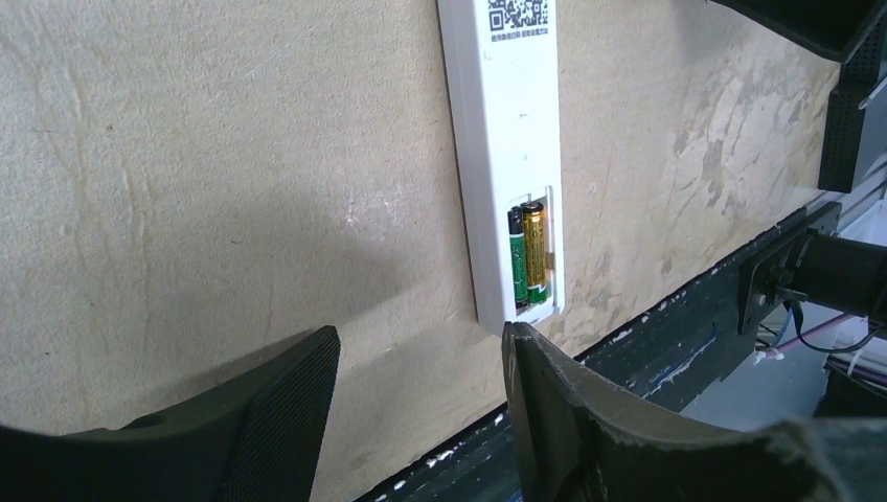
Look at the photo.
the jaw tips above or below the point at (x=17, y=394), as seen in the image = above
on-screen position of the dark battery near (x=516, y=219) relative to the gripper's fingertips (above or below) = above
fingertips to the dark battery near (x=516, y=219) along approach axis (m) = 0.040
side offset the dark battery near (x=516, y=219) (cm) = right by 3.2
